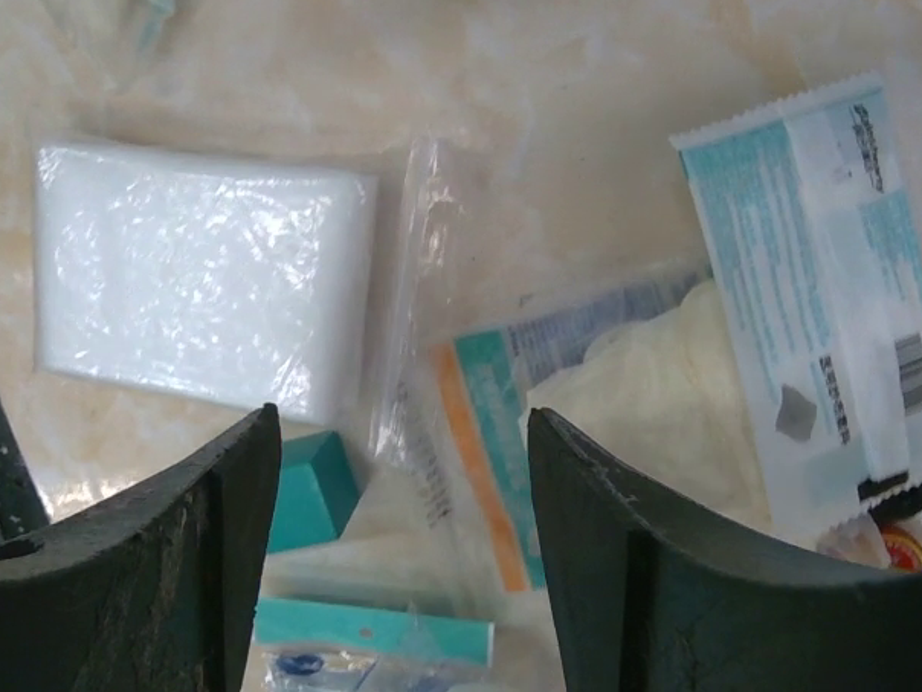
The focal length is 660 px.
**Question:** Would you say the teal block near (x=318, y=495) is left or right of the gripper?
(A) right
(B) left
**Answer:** (B) left

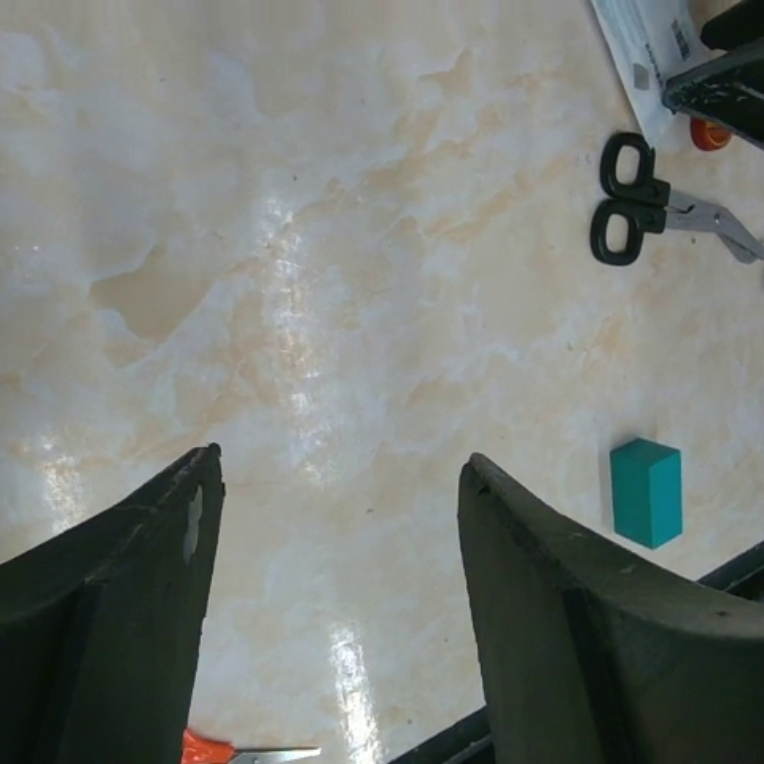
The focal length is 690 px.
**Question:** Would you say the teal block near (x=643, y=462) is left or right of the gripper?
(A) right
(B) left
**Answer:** (A) right

